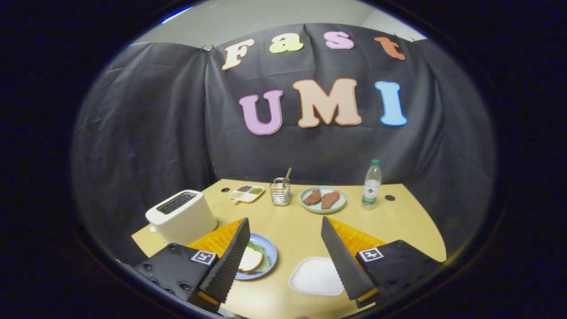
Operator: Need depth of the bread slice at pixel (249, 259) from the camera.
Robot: 29 centimeters.
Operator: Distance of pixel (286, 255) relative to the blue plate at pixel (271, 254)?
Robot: 4 centimeters.
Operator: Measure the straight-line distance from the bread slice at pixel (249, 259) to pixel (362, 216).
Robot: 41 centimeters.
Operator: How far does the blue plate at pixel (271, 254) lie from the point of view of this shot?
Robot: 33 centimeters.
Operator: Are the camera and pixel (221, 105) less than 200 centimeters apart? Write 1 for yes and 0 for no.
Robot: 1
